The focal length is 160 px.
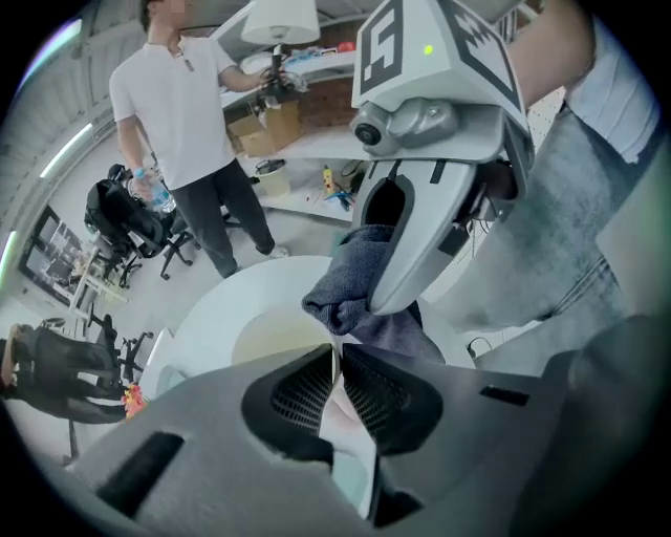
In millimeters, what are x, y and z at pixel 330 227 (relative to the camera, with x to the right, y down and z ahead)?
(-36, -333, 1266)

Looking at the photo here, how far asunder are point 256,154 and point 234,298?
0.993m

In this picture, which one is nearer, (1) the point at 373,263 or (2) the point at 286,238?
(1) the point at 373,263

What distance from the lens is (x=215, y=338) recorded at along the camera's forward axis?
19.1 cm

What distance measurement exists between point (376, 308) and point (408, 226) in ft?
0.199

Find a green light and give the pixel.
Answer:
(429, 49)

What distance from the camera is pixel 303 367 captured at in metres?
0.061

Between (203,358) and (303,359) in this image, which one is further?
(203,358)

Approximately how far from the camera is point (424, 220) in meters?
0.085

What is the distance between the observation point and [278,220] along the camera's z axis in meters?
1.399

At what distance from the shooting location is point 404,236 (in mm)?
97

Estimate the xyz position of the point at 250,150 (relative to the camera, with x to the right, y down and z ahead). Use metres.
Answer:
(-0.525, -0.725, 0.775)

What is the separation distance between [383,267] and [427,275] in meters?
0.030

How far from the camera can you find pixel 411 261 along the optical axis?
0.302 feet

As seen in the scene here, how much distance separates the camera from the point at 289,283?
22.6 cm

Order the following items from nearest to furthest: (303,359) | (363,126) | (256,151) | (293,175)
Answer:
(303,359) → (363,126) → (256,151) → (293,175)

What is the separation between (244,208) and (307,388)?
0.997 meters

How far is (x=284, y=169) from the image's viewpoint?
111.4 centimetres
